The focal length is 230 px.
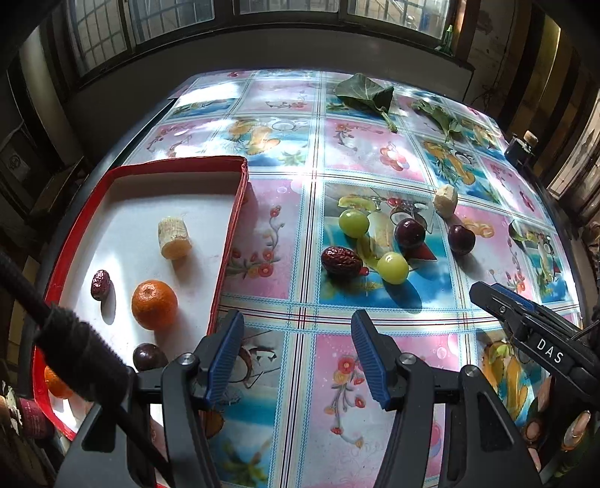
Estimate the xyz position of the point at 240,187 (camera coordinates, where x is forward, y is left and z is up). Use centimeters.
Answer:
(18.5, 4.8, 5.6)

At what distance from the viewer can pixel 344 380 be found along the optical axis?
140mm

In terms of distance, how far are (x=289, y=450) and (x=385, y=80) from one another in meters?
0.63

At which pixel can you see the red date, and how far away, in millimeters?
(341, 258), 167 millimeters

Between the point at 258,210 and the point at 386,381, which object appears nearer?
the point at 386,381

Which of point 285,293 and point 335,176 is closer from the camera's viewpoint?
point 285,293

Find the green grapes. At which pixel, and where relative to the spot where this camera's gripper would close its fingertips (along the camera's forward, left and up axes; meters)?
(392, 266), offset (0.032, -0.071, 0.025)

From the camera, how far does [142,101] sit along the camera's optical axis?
37.64 inches

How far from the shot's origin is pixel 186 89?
38.8 centimetres

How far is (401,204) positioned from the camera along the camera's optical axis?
218 millimetres

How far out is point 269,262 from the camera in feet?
0.61

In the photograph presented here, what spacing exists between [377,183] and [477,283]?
0.15 meters

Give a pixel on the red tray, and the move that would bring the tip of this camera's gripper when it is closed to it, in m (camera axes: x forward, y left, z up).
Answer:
[228,239], offset (0.029, 0.049, 0.045)

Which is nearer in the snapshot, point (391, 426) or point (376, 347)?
point (376, 347)

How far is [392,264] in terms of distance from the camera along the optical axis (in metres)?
0.16

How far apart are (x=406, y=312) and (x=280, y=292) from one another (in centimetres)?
10.1

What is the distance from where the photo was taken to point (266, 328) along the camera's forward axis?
15.9cm

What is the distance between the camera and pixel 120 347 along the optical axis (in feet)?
0.45

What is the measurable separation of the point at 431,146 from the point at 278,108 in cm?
25.0

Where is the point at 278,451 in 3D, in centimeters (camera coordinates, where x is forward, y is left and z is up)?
(11.3, 1.3, -13.3)
